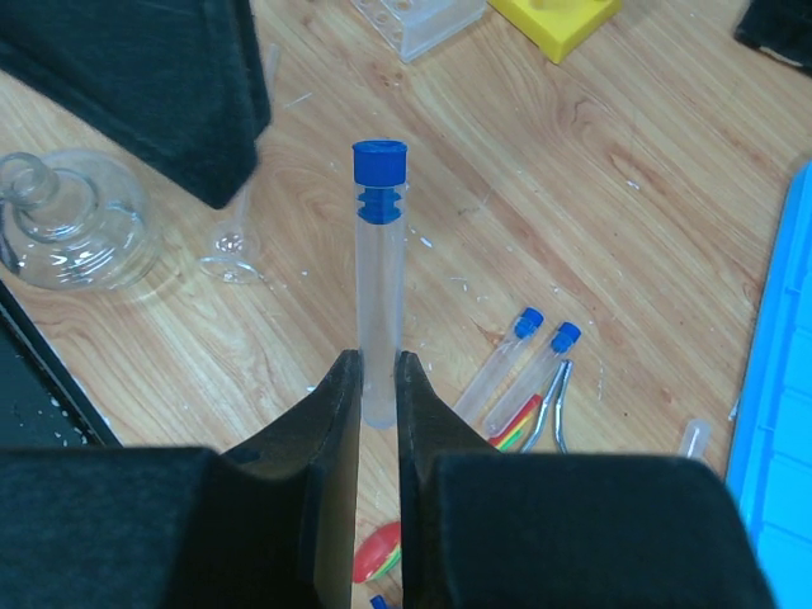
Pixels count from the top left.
Range to the small tube at column 698, row 430 (millimeters)?
294 mm

Range to the blue-capped test tube at column 378, row 157 (millimeters)?
112 mm

What width must the gripper clear to close on the blue-capped test tube at column 378, row 157 (millimeters)?
12 mm

Taking depth into account, what's the distance between the blue-capped test tube at column 378, row 157 and the small tube at column 698, row 430 (millimeters)?
280 mm

